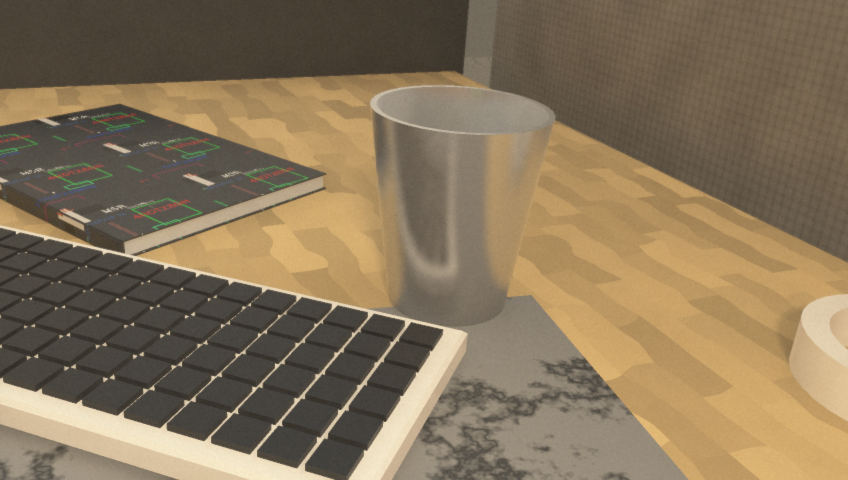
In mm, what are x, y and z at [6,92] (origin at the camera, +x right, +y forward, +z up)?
(-390, 763, 138)

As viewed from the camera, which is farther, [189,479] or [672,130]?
[672,130]

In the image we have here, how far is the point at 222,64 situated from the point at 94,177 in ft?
1.111

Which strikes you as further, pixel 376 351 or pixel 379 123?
pixel 379 123

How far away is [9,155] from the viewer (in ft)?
1.879

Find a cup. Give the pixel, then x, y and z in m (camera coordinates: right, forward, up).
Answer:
(455, 195), at (0.015, 0.378, 0.021)

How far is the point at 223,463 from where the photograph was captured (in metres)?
0.291

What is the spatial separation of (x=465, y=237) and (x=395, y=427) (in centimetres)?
10.9

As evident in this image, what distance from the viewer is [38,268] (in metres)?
0.410

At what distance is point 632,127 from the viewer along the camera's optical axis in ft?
2.598

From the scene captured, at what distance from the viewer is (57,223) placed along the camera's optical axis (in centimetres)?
49.5

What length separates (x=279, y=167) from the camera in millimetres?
586

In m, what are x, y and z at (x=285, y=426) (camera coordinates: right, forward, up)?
(-0.053, 0.311, -0.071)

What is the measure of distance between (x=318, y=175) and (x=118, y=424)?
0.971 ft

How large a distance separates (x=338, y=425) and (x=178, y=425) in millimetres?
59

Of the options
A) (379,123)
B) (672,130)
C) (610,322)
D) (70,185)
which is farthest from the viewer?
(672,130)

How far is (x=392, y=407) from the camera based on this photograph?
12.73 inches

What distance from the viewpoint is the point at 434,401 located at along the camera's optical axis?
349 mm
